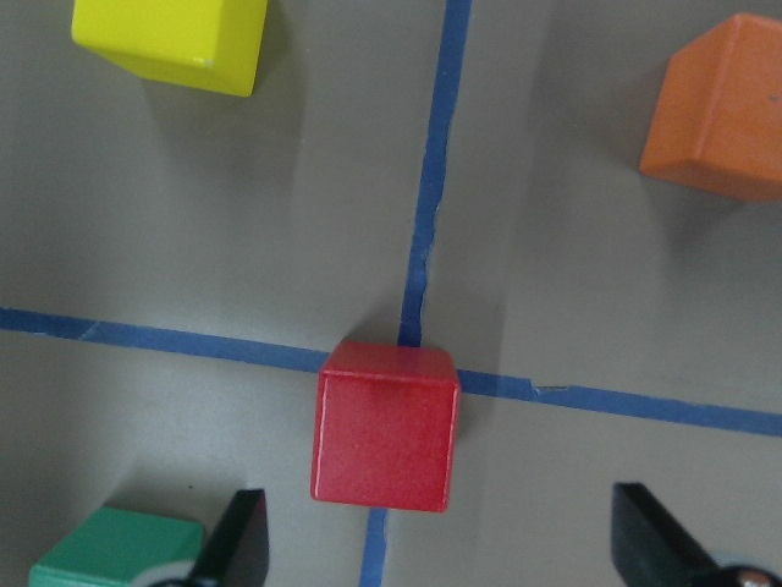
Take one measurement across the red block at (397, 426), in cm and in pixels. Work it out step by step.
Real span ≈ 4.8 cm
Edges: (316, 419), (455, 432)
Apparent span = √((455 - 316)² + (432 - 419)²) = 140 px
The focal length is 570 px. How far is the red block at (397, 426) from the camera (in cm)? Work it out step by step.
Depth = focal length × real span / apparent span = 570 × 4.8 / 140 = 19.5 cm
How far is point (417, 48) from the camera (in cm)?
22.8
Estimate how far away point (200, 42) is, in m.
0.184
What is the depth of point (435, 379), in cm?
19.5
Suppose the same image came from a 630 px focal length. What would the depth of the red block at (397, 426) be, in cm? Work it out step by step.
Depth = focal length × real span / apparent span = 630 × 4.8 / 140 = 21.6 cm
